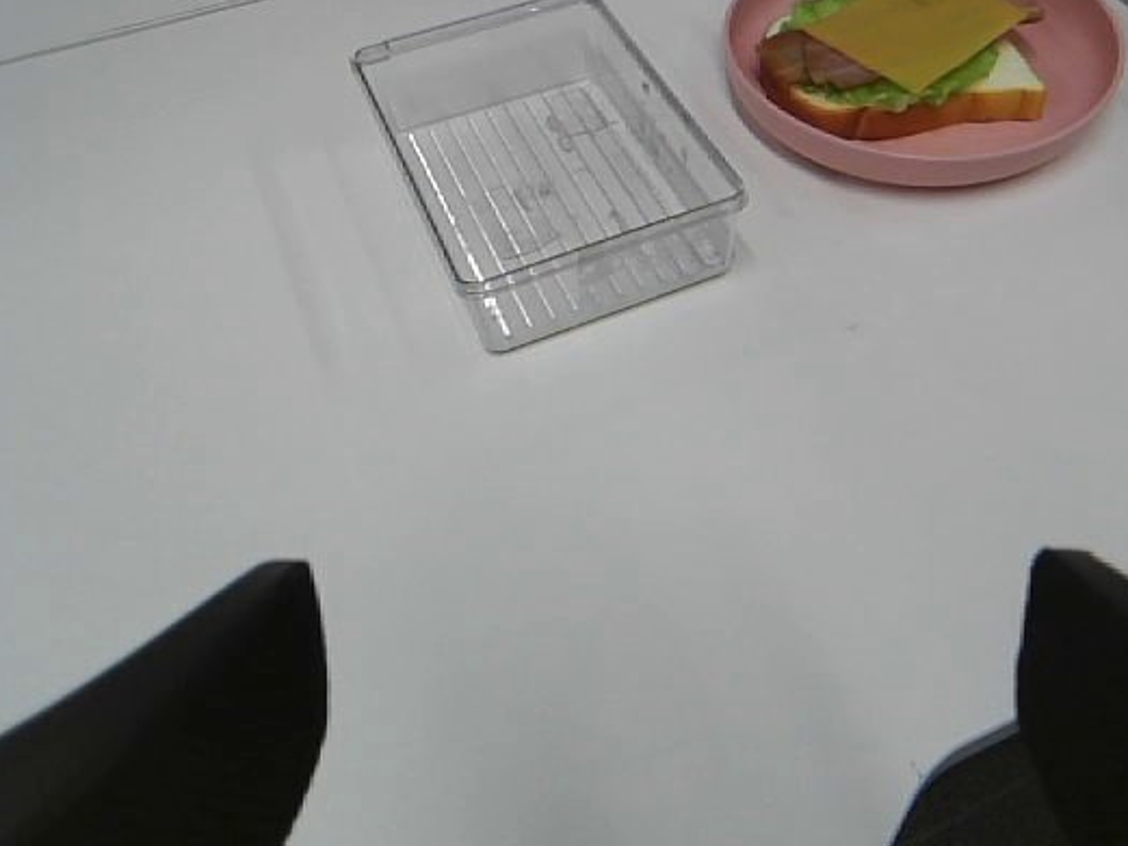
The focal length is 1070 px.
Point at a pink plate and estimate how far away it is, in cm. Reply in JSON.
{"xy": [1074, 48], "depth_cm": 58.2}
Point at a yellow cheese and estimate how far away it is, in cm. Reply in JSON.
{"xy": [921, 22], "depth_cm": 56.6}
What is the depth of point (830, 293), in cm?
49.2
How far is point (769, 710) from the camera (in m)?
0.365
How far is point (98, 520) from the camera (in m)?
0.423
